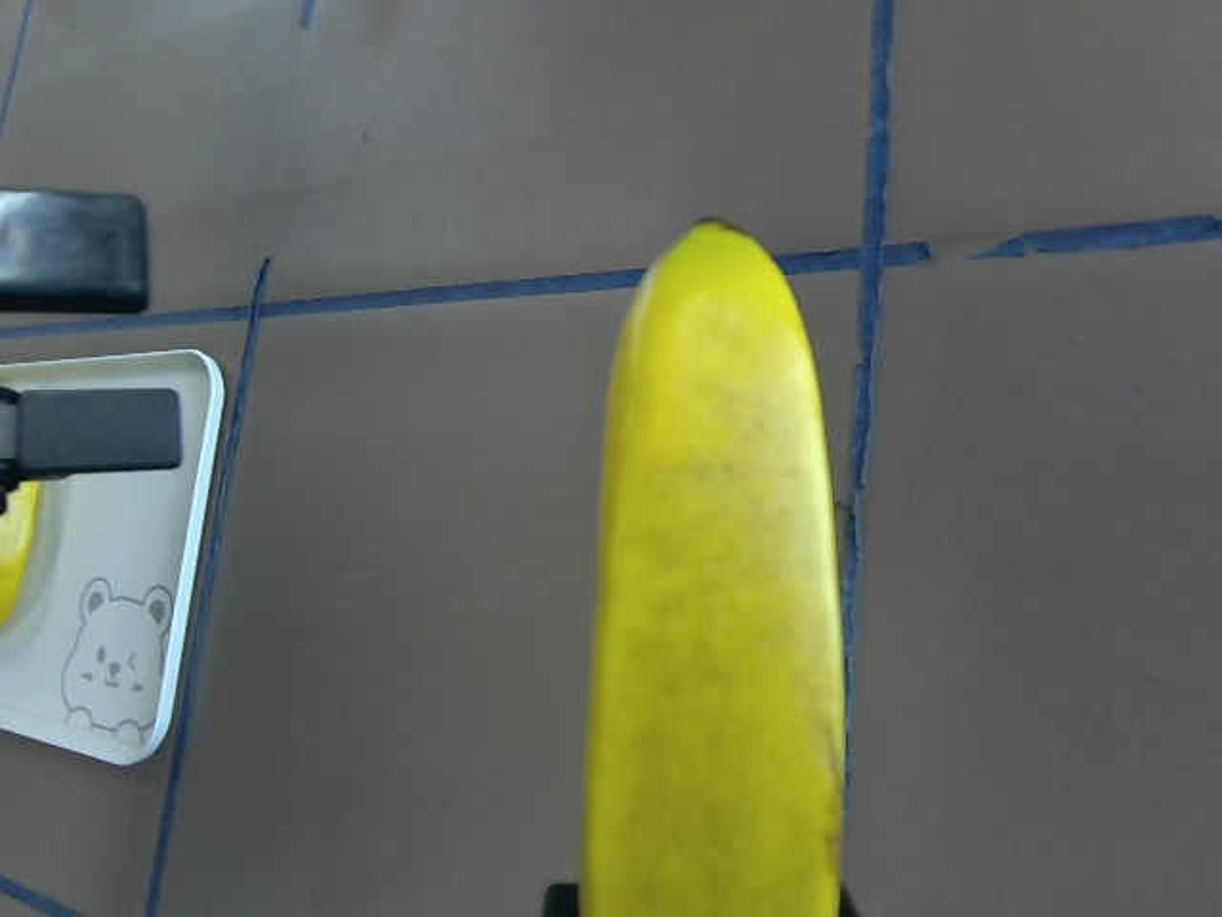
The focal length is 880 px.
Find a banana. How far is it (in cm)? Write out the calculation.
Pixel: (715, 749)
Opposite edges: (597, 567), (834, 575)
Span in pixels = sqrt((834 - 597)^2 + (575 - 567)^2) = 237 px
Real span: about 3.3 cm
Depth = focal length * real span / span in pixels = 880 * 3.3 / 237 = 12.3 cm
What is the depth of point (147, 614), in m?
0.576
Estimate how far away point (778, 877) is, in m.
0.108
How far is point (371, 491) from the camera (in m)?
0.504
